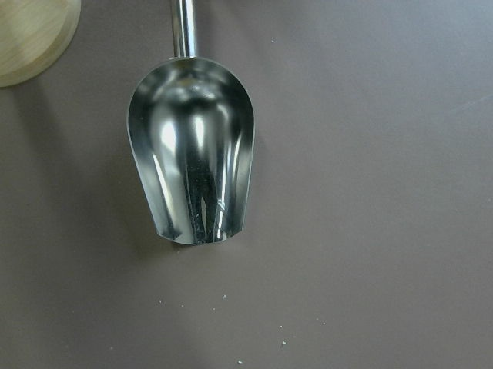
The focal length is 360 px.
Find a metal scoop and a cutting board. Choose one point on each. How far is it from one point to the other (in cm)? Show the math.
Metal scoop: pixel (190, 122), depth ≈ 27.3 cm
Cutting board: pixel (36, 27), depth ≈ 30.1 cm
Offset in the image plane ≈ 16.0 cm
Depth offset = 30.1 - 27.3 = 2.8 cm
Total distance = √(offset in the image plane² + depth offset²) = √(16.0² + 2.8²) = 16.2 cm
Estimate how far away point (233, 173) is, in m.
0.281
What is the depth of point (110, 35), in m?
0.315
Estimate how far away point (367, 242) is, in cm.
31.1
